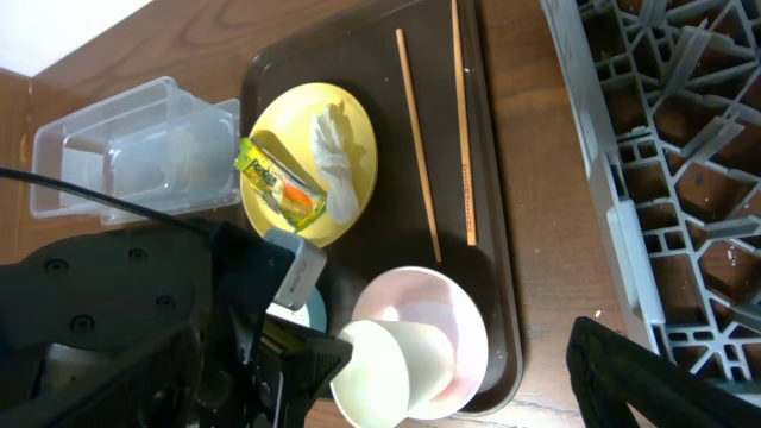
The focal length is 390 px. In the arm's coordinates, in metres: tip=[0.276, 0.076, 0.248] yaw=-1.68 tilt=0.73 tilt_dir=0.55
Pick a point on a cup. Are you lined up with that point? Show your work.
Cup: pixel (397, 373)
Where the gripper would land, going straight down: (528, 291)
Offset right in the image: about -0.076 m
Offset up in the image: about -0.055 m
Image right, in the arm's axes = (cos(yaw), sin(yaw)) = (cos(-1.68), sin(-1.68)) = (-0.109, -0.994)
Image up, in the arm's axes = (-sin(yaw), cos(yaw)) = (0.994, -0.109)
Move = offset right * image right + offset up * image up = -0.076 * (-0.109, -0.994) + (-0.055) * (0.994, -0.109) = (-0.046, 0.082) m
Goal = tip + move = (0.276, 0.076) + (-0.046, 0.082) = (0.230, 0.158) m
Distance to move = sqrt((-0.046)^2 + 0.082^2) = 0.094 m
Lined up (within 0.02 m)? 0.094 >= 0.02, so no
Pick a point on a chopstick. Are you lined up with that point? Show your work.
Chopstick: pixel (400, 33)
Where the gripper would land, going straight down: (528, 291)
Offset right in the image: about -0.111 m
Offset up in the image: about 0.255 m
Image right, in the arm's axes = (cos(yaw), sin(yaw)) = (cos(-1.68), sin(-1.68)) = (-0.109, -0.994)
Image up, in the arm's axes = (-sin(yaw), cos(yaw)) = (0.994, -0.109)
Move = offset right * image right + offset up * image up = -0.111 * (-0.109, -0.994) + 0.255 * (0.994, -0.109) = (0.266, 0.083) m
Goal = tip + move = (0.276, 0.076) + (0.266, 0.083) = (0.542, 0.159) m
Distance to move = sqrt(0.266^2 + 0.083^2) = 0.279 m
Lined up (within 0.02 m)? 0.279 >= 0.02, so no
